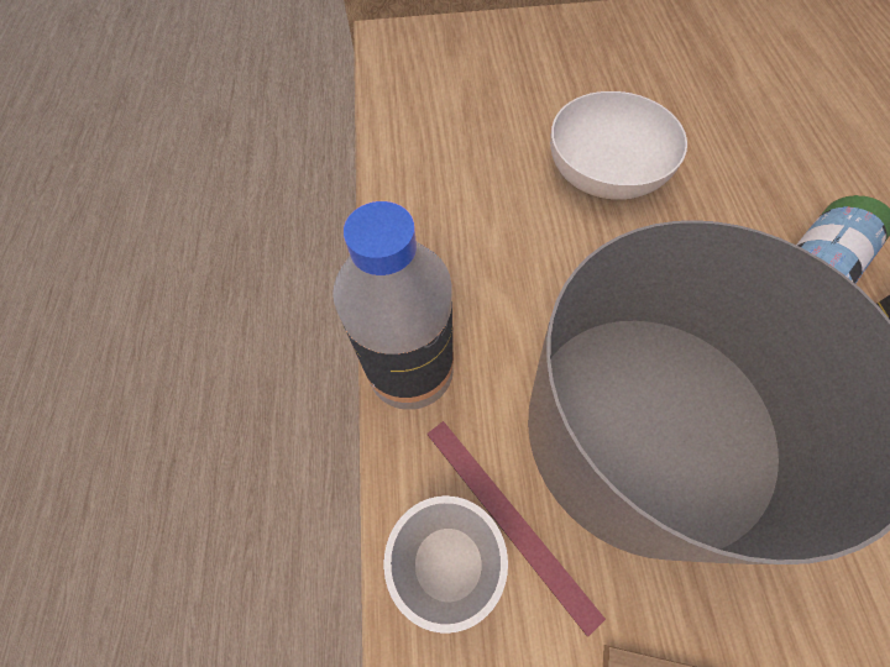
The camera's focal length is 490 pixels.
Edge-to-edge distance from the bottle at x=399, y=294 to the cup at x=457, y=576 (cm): 6.8 centimetres
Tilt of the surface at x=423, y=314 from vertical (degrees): 29°
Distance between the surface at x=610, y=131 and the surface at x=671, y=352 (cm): 21.4 centimetres
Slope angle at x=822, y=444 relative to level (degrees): 87°
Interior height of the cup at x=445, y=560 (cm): 6.0 centimetres
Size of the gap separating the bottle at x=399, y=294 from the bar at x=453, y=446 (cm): 1.5 centimetres
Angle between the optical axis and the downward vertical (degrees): 27°
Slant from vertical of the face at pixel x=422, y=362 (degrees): 0°
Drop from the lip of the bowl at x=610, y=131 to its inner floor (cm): 3.3 centimetres
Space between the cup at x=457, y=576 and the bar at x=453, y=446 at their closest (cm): 1.5 centimetres
